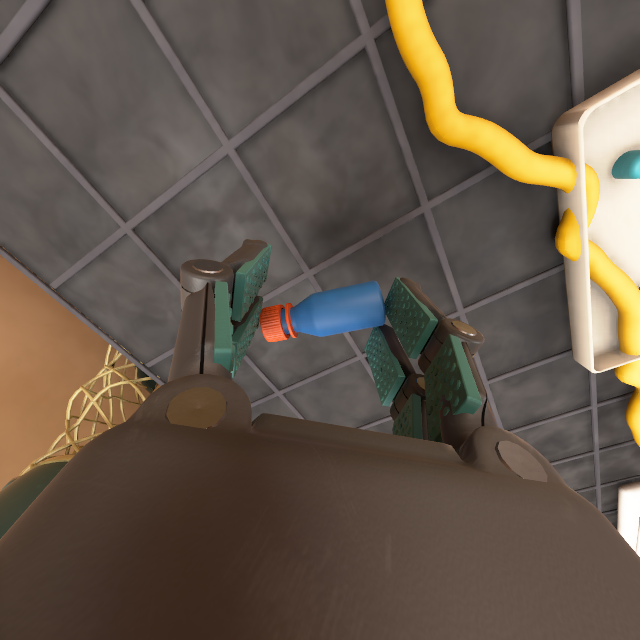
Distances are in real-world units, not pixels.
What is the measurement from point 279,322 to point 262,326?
0.010 meters

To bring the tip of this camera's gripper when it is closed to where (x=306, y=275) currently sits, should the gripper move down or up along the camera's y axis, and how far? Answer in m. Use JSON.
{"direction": "up", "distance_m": 0.034}

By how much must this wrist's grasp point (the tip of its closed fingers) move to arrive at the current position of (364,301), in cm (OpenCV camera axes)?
(2.1, -0.7, 0.0)

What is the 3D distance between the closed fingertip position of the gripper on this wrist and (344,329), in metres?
0.016

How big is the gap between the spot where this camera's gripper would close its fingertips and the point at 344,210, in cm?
9.8

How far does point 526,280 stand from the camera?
8.20 inches

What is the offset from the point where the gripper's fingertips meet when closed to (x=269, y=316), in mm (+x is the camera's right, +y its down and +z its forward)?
(-30, 1, 11)

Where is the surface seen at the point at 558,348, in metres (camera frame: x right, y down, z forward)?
(0.238, 0.028, 0.247)

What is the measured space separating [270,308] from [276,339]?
0.018m

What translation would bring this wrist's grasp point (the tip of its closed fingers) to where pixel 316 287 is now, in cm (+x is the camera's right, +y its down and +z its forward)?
(-0.5, -2.5, 8.1)

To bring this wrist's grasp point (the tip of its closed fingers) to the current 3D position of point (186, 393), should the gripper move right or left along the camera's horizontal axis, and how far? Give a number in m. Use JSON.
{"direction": "left", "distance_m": 0.023}

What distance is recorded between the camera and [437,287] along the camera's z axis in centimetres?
21.5

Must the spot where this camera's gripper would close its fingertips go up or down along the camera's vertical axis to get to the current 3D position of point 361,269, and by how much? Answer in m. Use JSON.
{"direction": "up", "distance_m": 0.039}

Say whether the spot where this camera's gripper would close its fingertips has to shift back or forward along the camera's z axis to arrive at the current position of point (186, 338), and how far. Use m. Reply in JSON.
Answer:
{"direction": "back", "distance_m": 0.071}

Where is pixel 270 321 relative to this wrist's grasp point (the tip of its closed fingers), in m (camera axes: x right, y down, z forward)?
(-0.030, 0.003, 0.010)

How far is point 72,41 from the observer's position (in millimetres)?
140

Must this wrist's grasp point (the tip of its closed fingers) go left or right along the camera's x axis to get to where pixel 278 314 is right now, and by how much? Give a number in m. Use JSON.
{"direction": "left", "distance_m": 0.025}

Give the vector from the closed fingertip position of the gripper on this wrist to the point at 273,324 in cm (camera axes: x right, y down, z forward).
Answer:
(-2.8, 0.5, 1.0)

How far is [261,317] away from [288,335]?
0.020 meters

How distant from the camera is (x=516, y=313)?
0.747 ft
